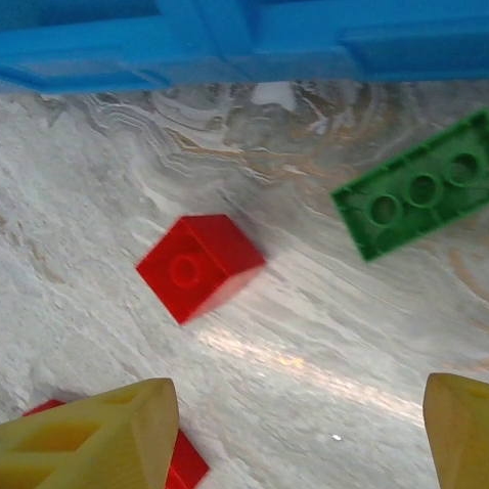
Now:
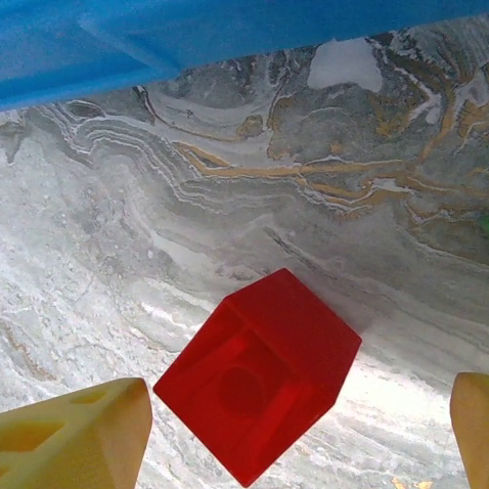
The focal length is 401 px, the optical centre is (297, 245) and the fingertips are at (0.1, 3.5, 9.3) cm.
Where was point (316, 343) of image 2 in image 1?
[232, 254]
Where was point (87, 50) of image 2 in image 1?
[115, 70]
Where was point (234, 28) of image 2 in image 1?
[200, 73]
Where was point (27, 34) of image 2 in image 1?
[86, 61]
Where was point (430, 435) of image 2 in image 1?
[304, 328]
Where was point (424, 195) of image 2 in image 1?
[312, 177]
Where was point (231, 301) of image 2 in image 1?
[184, 220]
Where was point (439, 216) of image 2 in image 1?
[319, 191]
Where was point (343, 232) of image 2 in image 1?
[263, 196]
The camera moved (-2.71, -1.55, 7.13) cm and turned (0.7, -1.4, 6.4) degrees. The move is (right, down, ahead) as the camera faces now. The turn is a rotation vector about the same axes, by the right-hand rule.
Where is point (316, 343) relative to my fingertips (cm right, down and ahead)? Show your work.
Same point in image 1: (232, 254)
Lens distortion: small
Without the rotation = (232, 254) rotated by (-0.7, 1.4, -6.4) degrees = (244, 265)
Shift in y = 265 - 343 = -78 px
Pixels from centre = 265 - 245 = 20 px
Depth = (focal length × move down - pixels from centre × move ahead) / shift = (401 × (-1.55) - 20 × 7.13) / (-78) = (-621.55 - 142.6) / (-78) = -764.15 / (-78) = 9.8 cm
Right of the camera = (x - centre x) × depth / focal length = (316 - 297) × 9.8 / 401 = 0.5 cm
Down from the camera = (y - centre y) × depth / focal length = (343 - 245) × 9.8 / 401 = 2.4 cm
Offset = (right, down, depth) - fingertips = (0.5, 2.4, 9.8) - (0.1, 3.5, 9.3) = (0.4, -1.1, 0.5) cm
Would closing now pinch that exact spot? maybe
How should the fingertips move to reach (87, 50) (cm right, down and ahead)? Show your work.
Same point in image 1: (115, 70)
Lens distortion: small
Without the rotation = (115, 70) rotated by (-0.7, 1.4, -6.4) degrees = (110, 98)
Shift in y = 98 - 50 = 48 px
Pixels from centre = 98 - 245 = -147 px
Depth = (focal length × move down - pixels from centre × move ahead) / shift = (401 × (-1.55) - (-147) × 7.13) / 48 = (-621.55 - (-1048.11)) / 48 = 426.56 / 48 = 8.9 cm
Right of the camera = (x - centre x) × depth / focal length = (87 - 297) × 8.9 / 401 = -4.7 cm
Down from the camera = (y - centre y) × depth / focal length = (50 - 245) × 8.9 / 401 = -4.3 cm
Offset = (right, down, depth) - fingertips = (-4.7, -4.3, 8.9) - (0.1, 3.5, 9.3) = (-4.8, -7.8, -0.4) cm
Would closing now pinch that exact spot? no
